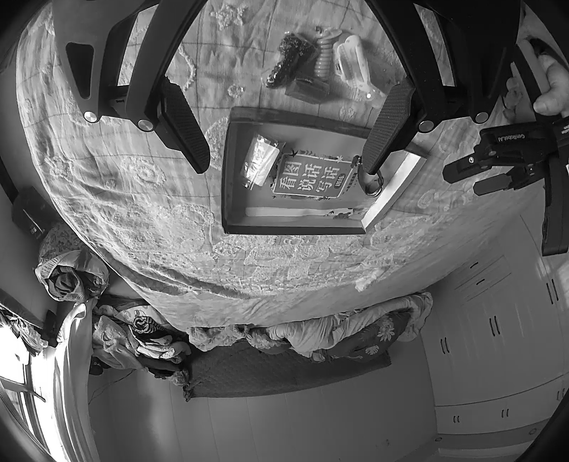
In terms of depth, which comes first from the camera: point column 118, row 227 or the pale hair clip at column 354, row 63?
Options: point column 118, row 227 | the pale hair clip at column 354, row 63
the pale hair clip at column 354, row 63
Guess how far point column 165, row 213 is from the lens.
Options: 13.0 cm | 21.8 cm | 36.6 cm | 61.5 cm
36.6 cm
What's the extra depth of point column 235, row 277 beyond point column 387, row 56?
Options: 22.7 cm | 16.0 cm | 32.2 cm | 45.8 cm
45.8 cm
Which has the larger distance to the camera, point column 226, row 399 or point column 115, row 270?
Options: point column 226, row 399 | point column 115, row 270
point column 226, row 399
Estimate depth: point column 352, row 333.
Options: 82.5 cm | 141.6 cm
141.6 cm
